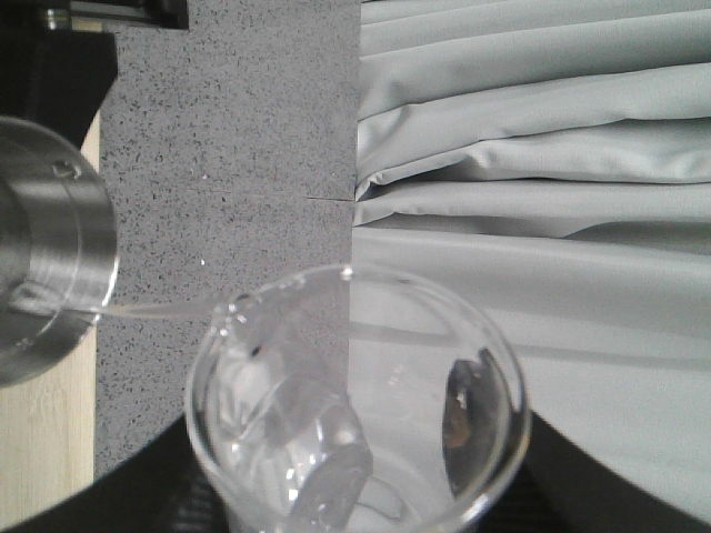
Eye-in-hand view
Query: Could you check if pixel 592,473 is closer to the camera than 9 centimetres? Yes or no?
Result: yes
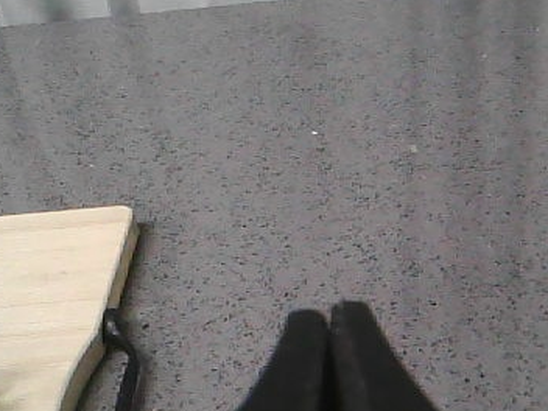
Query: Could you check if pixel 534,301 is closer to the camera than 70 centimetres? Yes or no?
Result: yes
